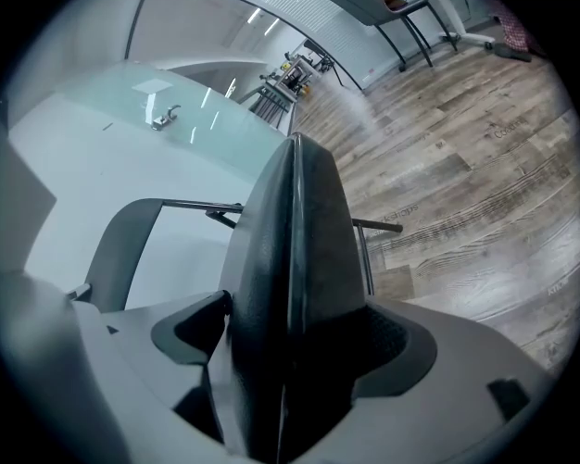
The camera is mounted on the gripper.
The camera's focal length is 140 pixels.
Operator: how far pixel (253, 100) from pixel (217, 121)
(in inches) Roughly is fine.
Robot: 93
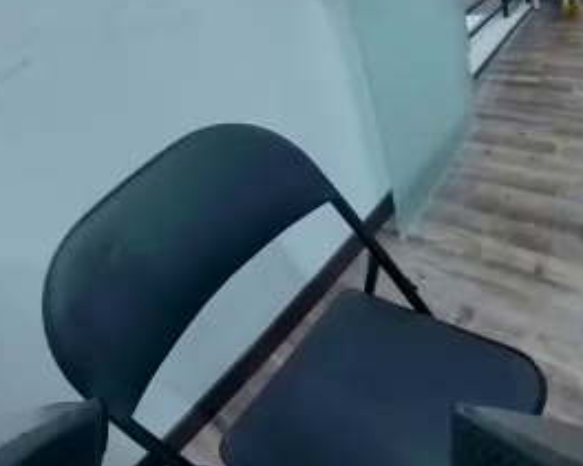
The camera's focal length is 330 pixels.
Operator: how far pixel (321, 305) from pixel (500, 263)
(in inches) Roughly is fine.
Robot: 24
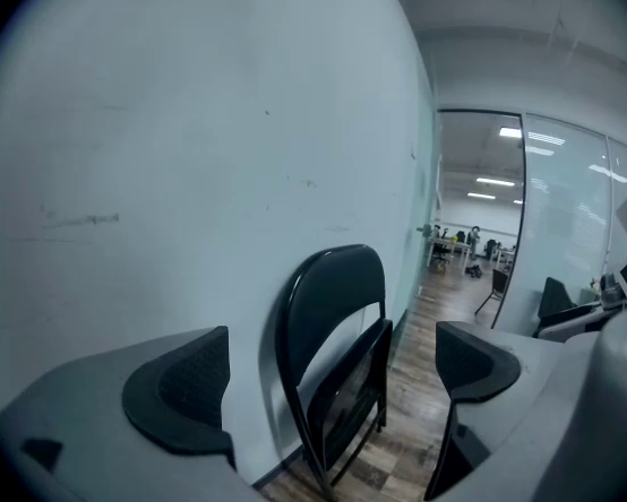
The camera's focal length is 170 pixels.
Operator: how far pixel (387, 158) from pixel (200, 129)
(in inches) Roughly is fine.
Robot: 22
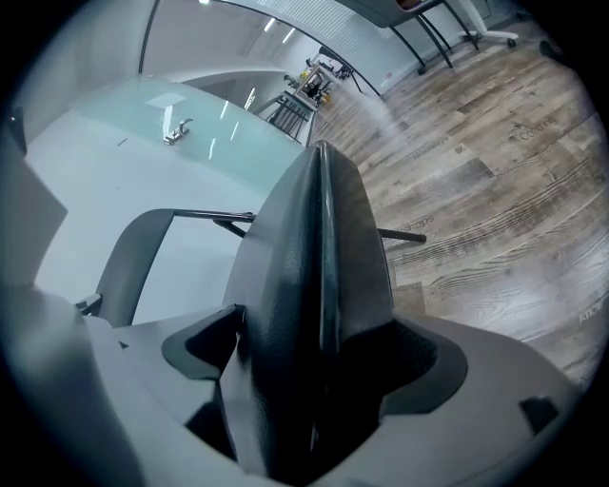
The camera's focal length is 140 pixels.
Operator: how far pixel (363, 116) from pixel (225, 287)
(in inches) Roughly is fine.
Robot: 62
